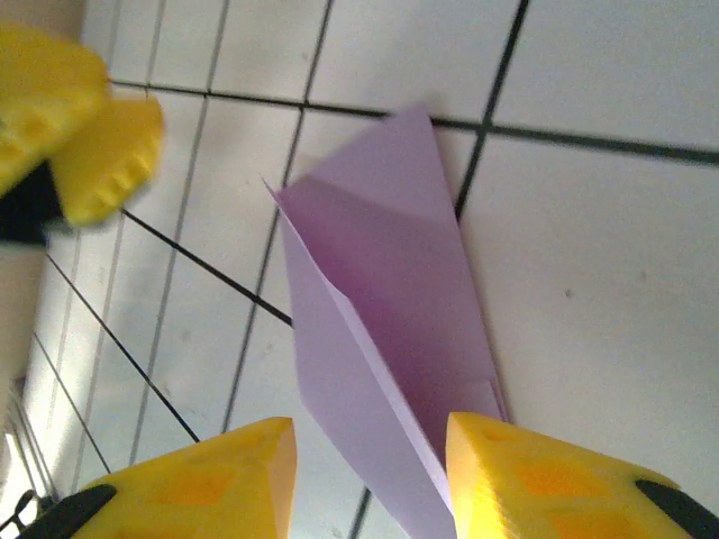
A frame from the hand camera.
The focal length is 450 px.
<question>distance the paper plane seen at (x=382, y=303) and the point at (x=609, y=181)
Answer in centimetres.</question>
<answer>8.8 cm.</answer>
<question>In this picture, how far from the camera is the paper plane seen at (x=382, y=303) in centimetres?</question>
<answer>17.5 cm.</answer>
<question>Between the point at (x=81, y=28) and the point at (x=510, y=153), which is further from where the shot was taken?</question>
<answer>The point at (x=81, y=28).</answer>
